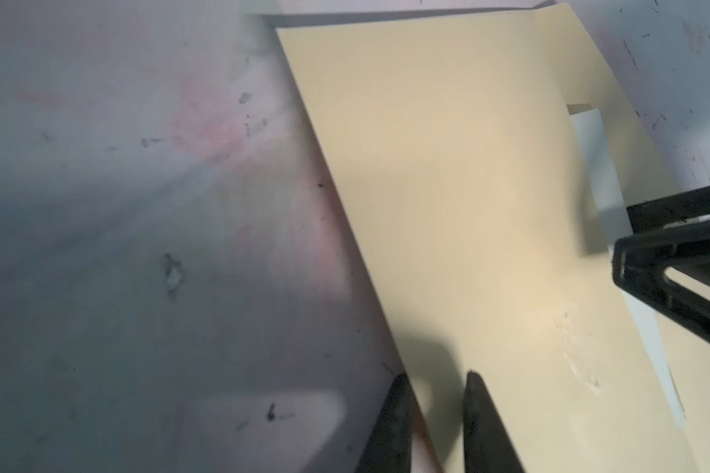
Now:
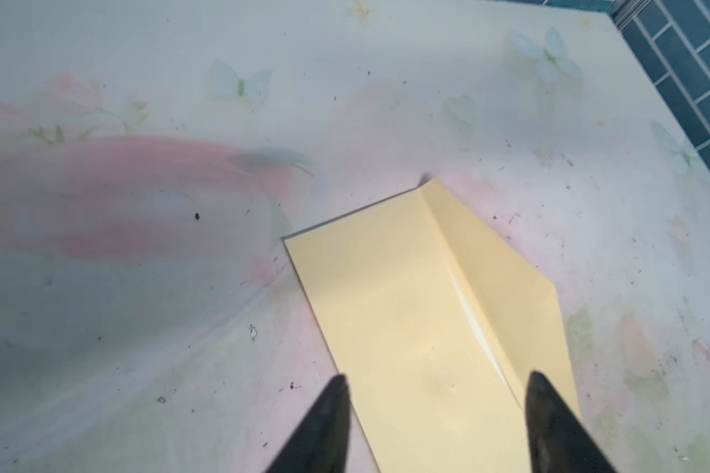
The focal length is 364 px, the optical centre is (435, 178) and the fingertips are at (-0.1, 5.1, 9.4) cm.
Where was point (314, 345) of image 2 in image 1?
[332, 314]
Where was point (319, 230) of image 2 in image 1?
[352, 28]
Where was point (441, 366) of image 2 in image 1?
[578, 348]
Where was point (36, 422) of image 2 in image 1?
out of view
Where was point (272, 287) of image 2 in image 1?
[234, 165]
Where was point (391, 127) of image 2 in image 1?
out of view
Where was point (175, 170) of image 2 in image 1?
out of view
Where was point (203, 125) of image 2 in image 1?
out of view
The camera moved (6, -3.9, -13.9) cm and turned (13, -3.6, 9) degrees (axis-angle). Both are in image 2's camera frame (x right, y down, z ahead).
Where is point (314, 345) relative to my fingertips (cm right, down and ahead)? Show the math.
In image 1: (332, 314)
Lens distortion: small, but non-square pixels can throw off triangulation
Estimated depth ≈ 22.2 cm
Right of the camera ≈ -7.3 cm
Down from the camera ≈ 9.4 cm
Offset = (right, down, depth) - fingertips = (-7.3, 9.4, 22.2) - (-0.1, 5.1, 9.4) = (-7.2, 4.3, 12.8) cm
If I closed now, would that point be between the fingertips? no
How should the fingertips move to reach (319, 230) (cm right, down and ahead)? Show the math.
In image 1: (352, 28)
Lens distortion: small, but non-square pixels can throw off triangulation
Estimated depth ≈ 25.4 cm
Right of the camera ≈ -8.1 cm
Down from the camera ≈ 3.3 cm
Offset = (right, down, depth) - fingertips = (-8.1, 3.3, 25.4) - (-0.1, 5.1, 9.4) = (-8.0, -1.8, 16.0) cm
If I closed now, would that point be between the fingertips? no
